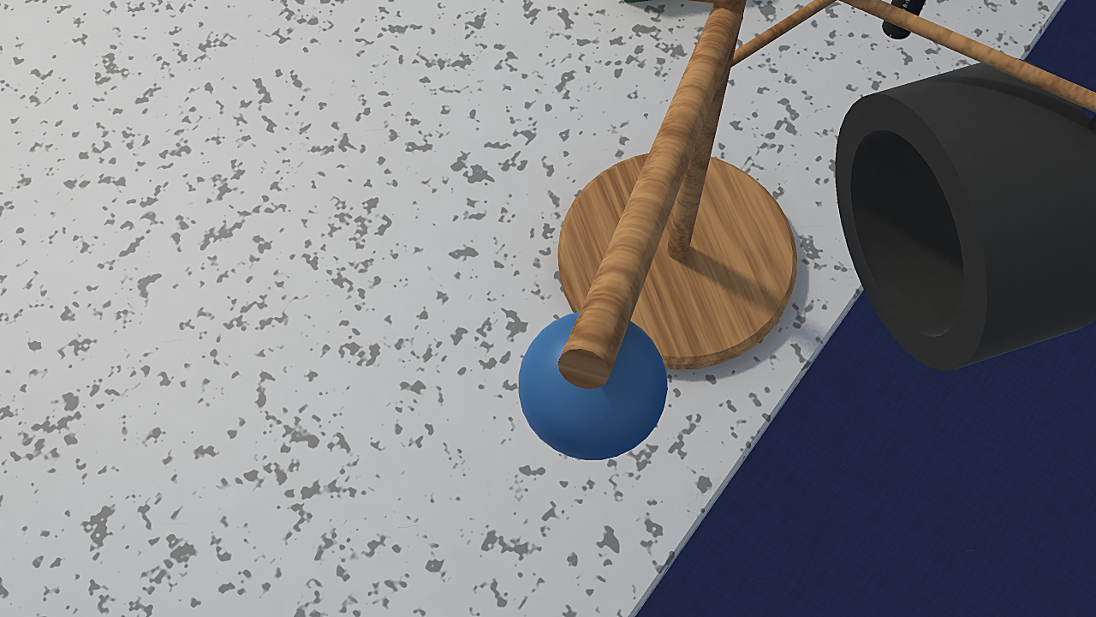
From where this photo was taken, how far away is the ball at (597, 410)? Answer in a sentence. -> It's roughly 10.4 inches from the lens.
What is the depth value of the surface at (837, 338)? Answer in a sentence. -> Its depth is about 48.8 inches.
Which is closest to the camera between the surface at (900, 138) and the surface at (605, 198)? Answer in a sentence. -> The surface at (900, 138) is in front.
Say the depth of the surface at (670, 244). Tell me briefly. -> 22.4 inches.
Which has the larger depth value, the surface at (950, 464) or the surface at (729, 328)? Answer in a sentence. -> The surface at (950, 464) is deeper.
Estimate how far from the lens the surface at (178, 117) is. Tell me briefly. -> 25.1 inches, roughly.
